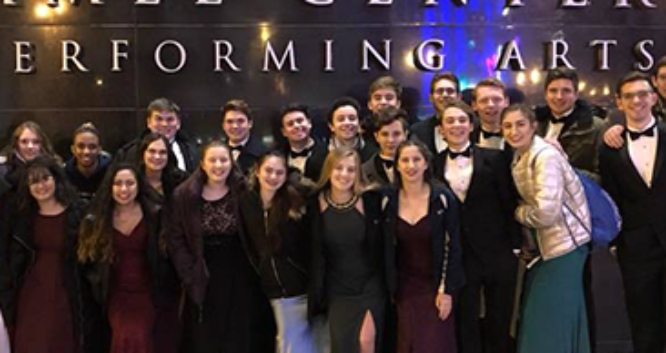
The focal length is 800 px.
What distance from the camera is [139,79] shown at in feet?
23.2

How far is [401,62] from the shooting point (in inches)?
289

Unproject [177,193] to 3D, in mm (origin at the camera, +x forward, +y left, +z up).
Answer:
(5246, 1031, -114)

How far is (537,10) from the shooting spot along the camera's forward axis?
24.7 ft

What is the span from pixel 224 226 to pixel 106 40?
2681mm

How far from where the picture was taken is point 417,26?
290 inches

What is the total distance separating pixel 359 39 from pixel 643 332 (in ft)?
11.3

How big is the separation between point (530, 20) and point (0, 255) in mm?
5017

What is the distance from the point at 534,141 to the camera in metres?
5.23

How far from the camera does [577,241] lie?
528cm

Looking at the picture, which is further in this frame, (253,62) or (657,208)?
(253,62)

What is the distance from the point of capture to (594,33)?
298 inches

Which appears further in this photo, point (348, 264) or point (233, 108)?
point (233, 108)

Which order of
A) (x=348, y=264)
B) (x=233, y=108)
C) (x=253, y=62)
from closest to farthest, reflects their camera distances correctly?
(x=348, y=264) < (x=233, y=108) < (x=253, y=62)

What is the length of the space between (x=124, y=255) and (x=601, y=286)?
14.9ft

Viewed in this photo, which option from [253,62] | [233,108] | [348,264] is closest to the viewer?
[348,264]

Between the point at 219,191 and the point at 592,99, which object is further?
the point at 592,99

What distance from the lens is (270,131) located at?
724cm

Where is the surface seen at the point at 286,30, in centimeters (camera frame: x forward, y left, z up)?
(721, 42, 131)

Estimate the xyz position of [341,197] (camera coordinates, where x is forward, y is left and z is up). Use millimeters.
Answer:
(5080, -48, -133)

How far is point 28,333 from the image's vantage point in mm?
5308

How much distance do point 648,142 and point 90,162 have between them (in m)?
3.89

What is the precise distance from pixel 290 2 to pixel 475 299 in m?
3.29
